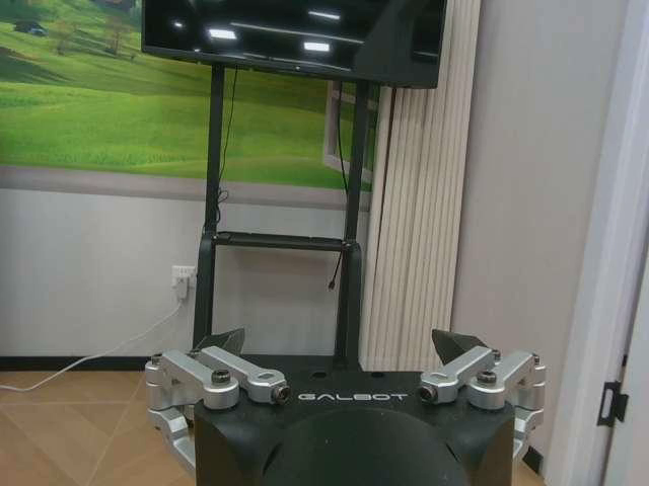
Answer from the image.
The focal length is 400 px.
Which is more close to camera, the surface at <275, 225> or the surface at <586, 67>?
the surface at <586, 67>
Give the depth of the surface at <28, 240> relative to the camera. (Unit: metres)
1.40 metres
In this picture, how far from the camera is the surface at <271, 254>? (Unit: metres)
1.59 metres
